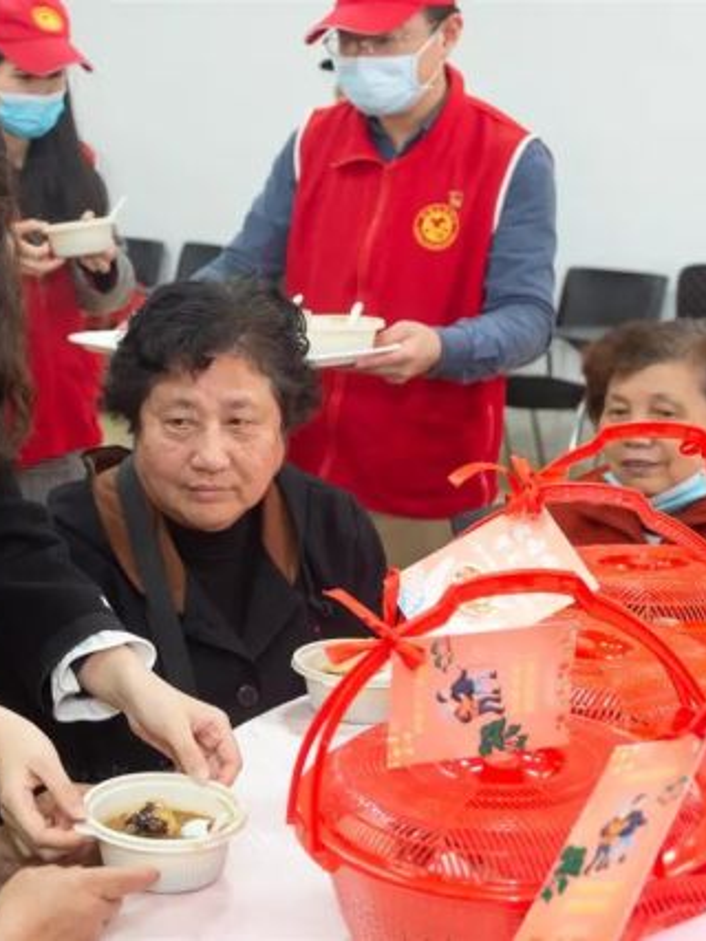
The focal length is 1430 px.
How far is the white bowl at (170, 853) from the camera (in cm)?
125.3
